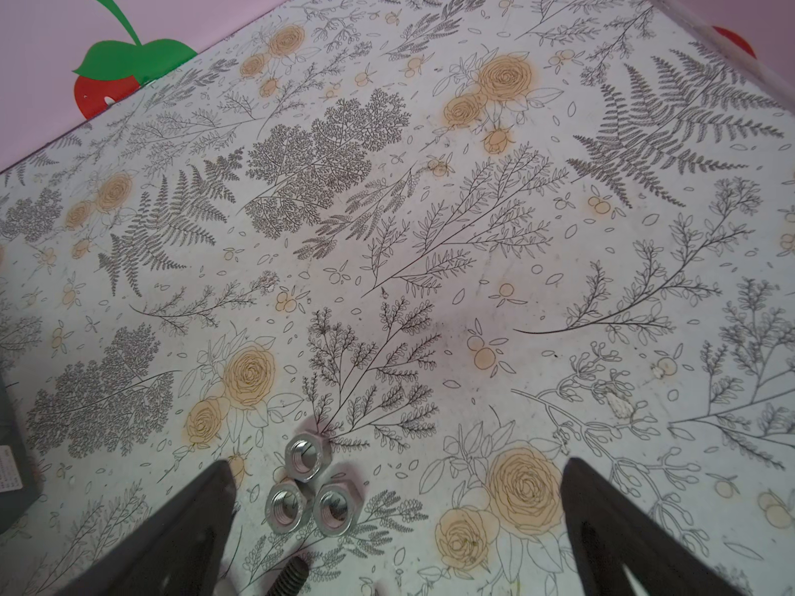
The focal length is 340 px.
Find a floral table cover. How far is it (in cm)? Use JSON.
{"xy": [461, 232], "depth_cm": 23.2}
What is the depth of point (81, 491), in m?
0.23
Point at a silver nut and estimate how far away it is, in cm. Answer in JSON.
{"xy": [309, 447], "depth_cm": 20.3}
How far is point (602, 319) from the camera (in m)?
0.20
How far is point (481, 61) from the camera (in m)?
0.27
